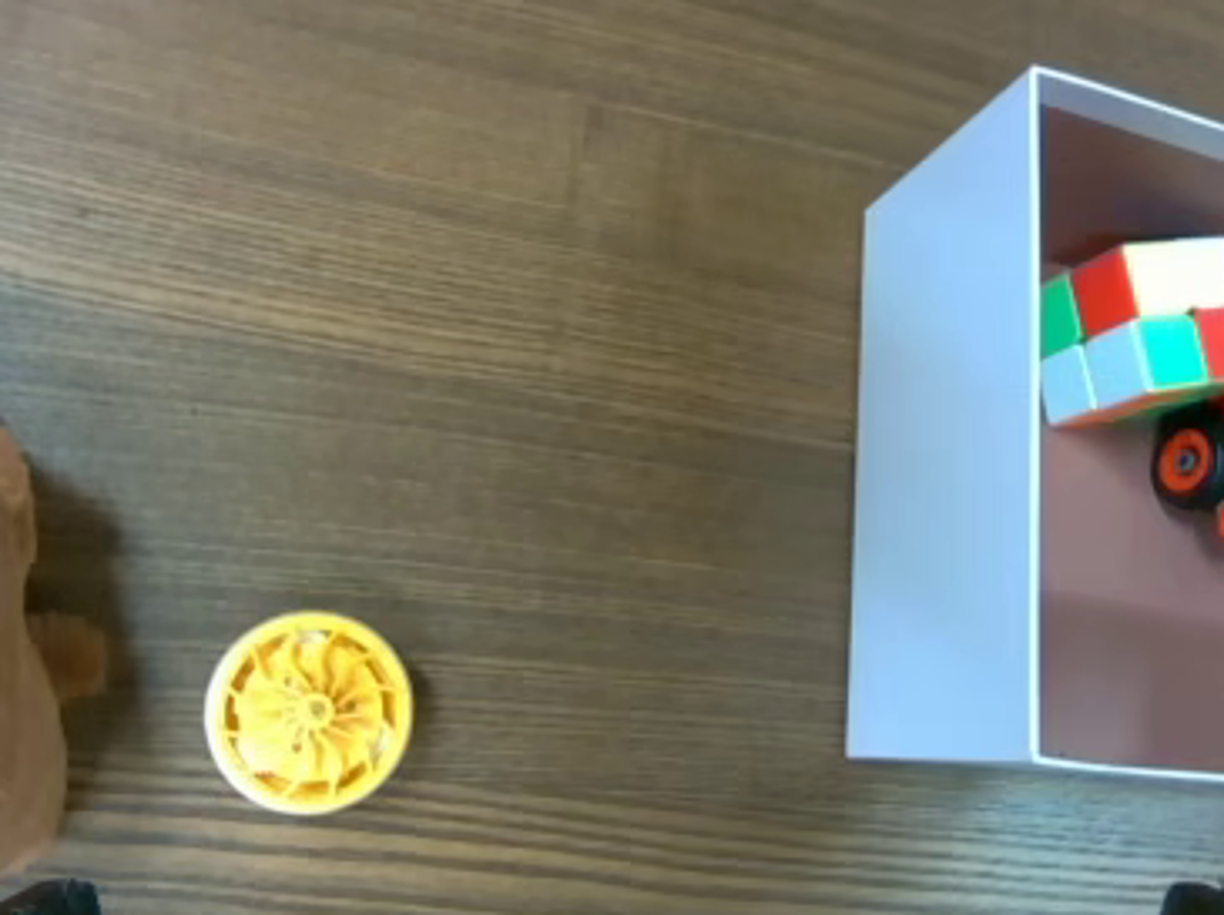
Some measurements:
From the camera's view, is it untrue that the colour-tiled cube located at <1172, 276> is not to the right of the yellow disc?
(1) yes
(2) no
(1) yes
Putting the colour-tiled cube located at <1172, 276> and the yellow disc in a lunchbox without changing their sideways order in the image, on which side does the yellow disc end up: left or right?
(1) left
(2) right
(1) left
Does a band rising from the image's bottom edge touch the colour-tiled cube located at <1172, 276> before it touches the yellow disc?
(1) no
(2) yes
(1) no
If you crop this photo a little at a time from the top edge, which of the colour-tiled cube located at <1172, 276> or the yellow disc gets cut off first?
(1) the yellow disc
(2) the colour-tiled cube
(2) the colour-tiled cube
